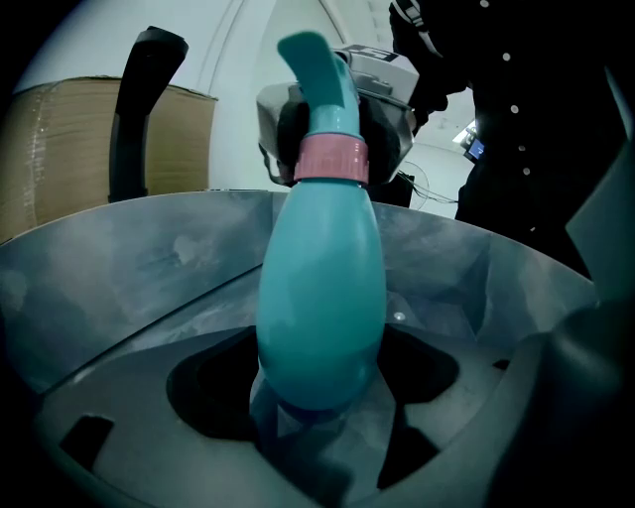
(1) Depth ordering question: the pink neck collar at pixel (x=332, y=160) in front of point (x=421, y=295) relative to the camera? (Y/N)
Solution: Y.
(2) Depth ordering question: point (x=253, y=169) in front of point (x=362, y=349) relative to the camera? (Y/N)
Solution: N.
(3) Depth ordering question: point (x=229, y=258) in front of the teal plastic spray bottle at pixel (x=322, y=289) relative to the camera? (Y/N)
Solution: N.
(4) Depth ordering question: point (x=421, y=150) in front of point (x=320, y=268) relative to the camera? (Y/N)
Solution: N.
